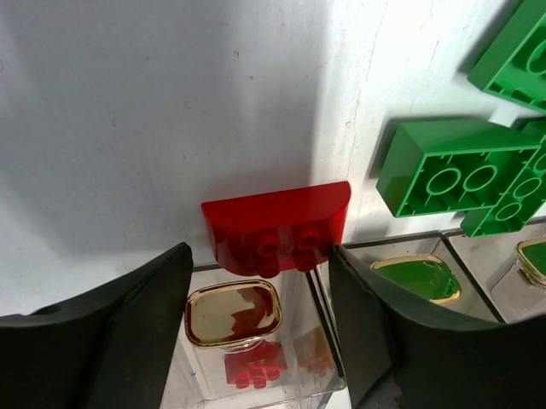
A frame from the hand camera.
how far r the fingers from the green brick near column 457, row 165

8.6 cm

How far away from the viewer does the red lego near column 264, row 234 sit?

12.8 cm

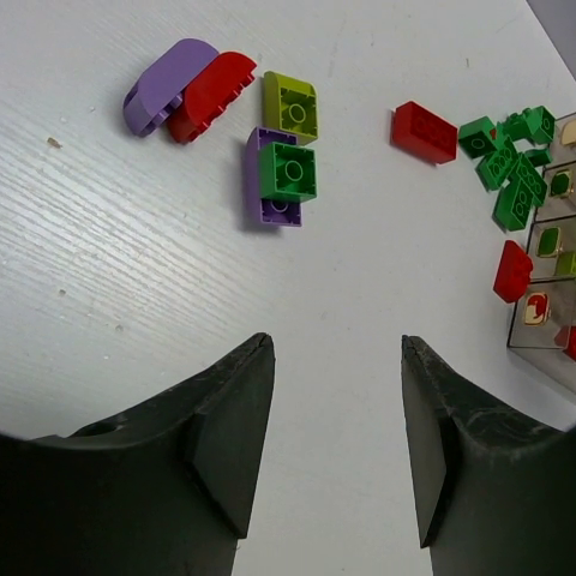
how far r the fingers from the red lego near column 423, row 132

31.0 cm

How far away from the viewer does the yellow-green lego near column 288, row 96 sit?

32.6 cm

